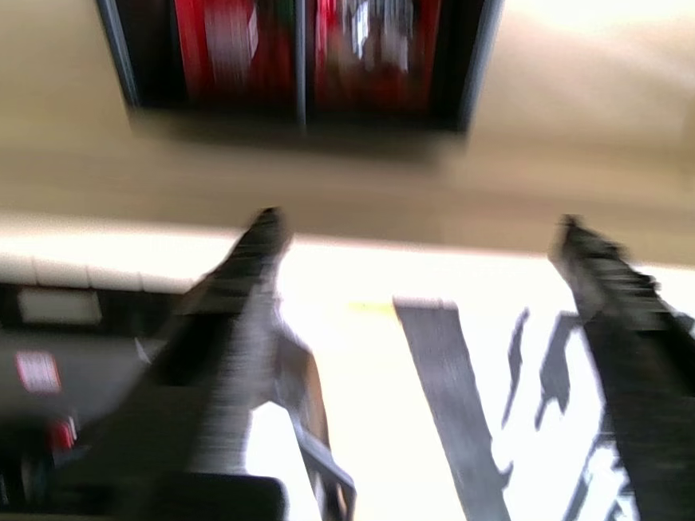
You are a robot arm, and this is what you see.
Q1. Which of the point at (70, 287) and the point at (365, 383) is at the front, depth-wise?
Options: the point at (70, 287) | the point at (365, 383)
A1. the point at (70, 287)

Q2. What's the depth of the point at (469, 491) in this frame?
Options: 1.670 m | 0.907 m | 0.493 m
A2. 0.907 m

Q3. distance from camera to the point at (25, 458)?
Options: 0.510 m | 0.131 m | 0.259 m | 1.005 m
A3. 0.510 m

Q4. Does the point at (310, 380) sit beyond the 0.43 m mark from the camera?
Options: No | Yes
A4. Yes

